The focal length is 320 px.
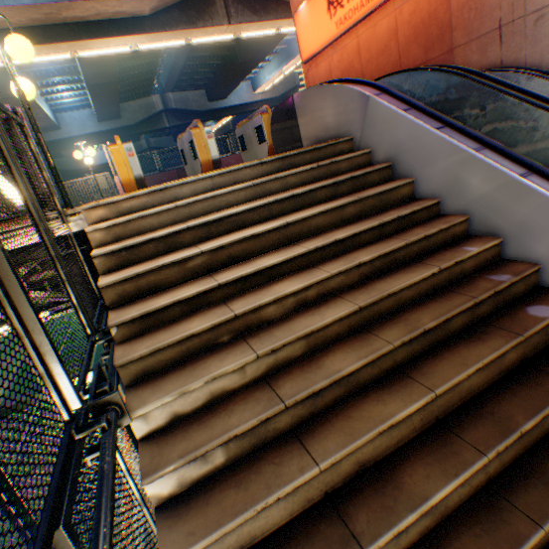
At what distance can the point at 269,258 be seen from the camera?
3.35 meters

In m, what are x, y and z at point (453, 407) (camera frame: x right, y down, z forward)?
(1.39, 1.03, 2.57)

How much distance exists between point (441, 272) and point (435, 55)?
732 cm

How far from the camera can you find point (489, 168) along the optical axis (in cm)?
337

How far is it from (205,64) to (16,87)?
89.3ft

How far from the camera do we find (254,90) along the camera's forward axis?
1365 inches

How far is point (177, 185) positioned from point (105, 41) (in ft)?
43.2

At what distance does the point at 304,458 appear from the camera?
7.01 feet

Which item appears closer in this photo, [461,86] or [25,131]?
[25,131]

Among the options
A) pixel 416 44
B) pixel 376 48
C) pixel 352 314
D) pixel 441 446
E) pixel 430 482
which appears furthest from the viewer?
pixel 376 48

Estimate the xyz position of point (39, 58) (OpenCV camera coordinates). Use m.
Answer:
(-9.56, -8.79, 12.25)

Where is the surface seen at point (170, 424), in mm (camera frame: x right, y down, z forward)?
(-779, 1107, 2366)

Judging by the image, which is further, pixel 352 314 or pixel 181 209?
pixel 181 209

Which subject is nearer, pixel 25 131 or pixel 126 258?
pixel 126 258

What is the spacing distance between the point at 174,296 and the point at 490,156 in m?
3.67

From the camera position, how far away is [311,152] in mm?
4741

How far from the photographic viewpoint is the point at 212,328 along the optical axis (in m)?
2.74

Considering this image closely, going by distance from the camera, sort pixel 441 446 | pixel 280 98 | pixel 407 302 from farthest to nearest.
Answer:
1. pixel 280 98
2. pixel 407 302
3. pixel 441 446

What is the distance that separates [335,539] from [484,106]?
19.5ft

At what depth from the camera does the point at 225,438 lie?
2148 millimetres

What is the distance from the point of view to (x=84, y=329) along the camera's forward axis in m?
3.01

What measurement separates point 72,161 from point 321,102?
54370 mm

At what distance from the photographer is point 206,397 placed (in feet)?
8.04
